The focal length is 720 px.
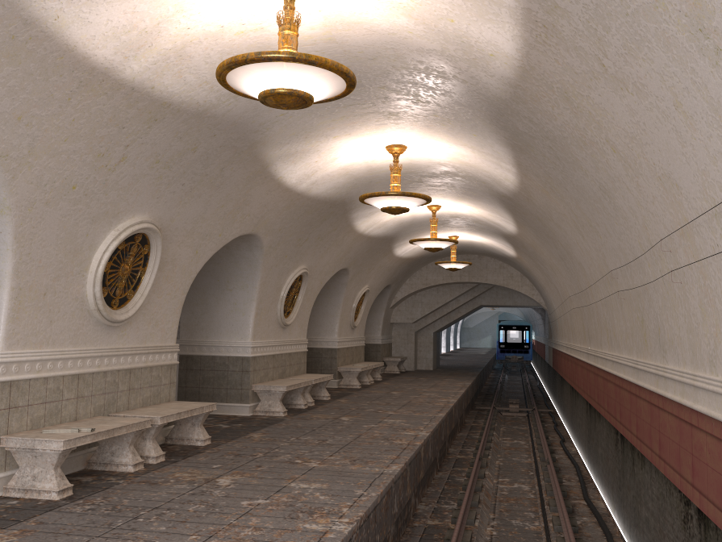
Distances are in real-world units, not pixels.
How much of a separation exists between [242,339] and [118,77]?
6823 mm

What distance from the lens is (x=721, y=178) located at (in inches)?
141

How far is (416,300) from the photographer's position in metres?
25.1

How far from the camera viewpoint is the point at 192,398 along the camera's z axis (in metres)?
12.2

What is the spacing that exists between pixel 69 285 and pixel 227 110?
232 centimetres

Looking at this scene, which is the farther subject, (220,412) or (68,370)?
(220,412)

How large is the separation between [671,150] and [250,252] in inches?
322

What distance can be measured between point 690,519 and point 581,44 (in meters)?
3.78

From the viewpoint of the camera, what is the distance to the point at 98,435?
6.60m

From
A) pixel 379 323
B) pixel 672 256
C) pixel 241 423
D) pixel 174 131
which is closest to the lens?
pixel 672 256

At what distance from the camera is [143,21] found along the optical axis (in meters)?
5.36

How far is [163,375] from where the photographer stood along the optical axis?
29.7 feet

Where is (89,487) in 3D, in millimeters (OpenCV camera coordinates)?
(-2460, 1965, 6570)

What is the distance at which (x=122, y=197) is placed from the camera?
7223 mm

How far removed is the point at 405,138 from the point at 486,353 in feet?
124

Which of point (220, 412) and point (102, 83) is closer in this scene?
point (102, 83)

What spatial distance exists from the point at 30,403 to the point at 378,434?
4951mm

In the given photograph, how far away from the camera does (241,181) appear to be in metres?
9.07

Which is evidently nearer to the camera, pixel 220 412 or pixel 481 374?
pixel 220 412

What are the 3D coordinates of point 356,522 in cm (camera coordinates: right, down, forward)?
(-3, 194, 558)

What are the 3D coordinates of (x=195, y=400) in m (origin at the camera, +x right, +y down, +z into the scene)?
(-2.79, 2.19, 12.17)

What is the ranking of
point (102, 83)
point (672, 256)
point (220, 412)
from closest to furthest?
point (672, 256)
point (102, 83)
point (220, 412)

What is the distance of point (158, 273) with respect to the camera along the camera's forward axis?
862cm
